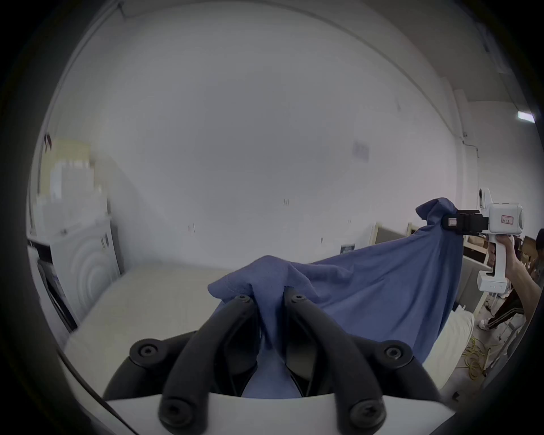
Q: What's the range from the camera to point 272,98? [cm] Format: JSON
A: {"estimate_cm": 94.5}
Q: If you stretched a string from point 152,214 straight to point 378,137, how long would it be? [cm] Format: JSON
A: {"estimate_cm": 206.4}
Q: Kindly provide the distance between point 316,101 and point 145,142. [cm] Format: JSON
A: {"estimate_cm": 129.8}
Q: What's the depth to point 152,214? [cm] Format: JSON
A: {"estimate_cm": 90.0}
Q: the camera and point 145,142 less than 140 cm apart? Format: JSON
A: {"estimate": true}
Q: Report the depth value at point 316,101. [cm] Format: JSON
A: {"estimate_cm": 102.4}
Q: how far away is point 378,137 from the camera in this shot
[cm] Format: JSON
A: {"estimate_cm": 124.3}
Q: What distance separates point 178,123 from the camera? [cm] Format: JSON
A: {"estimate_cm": 83.1}
